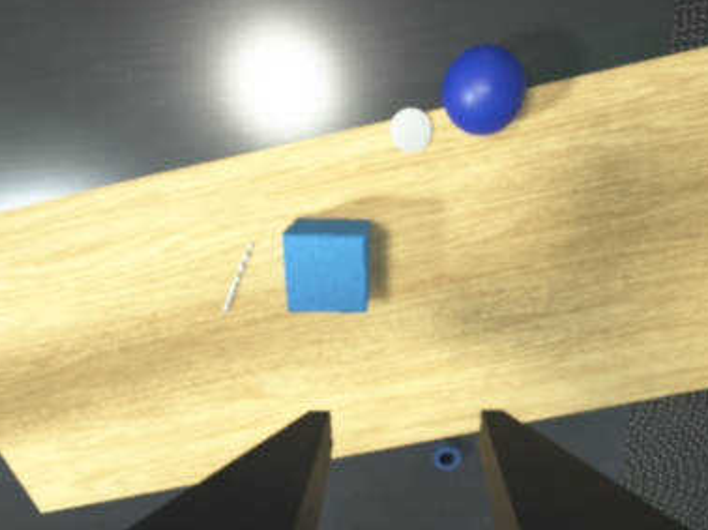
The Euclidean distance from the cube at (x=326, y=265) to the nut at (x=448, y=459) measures 0.19 m.
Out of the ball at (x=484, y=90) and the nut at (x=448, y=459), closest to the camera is the ball.
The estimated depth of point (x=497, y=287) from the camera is 0.29 m.
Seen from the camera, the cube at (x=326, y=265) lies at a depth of 0.25 m.
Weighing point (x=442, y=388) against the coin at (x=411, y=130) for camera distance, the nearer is the coin at (x=411, y=130).
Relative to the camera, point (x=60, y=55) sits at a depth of 0.28 m.
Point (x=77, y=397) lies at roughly 0.34 m from the camera.
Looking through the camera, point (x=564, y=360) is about 0.30 m away.
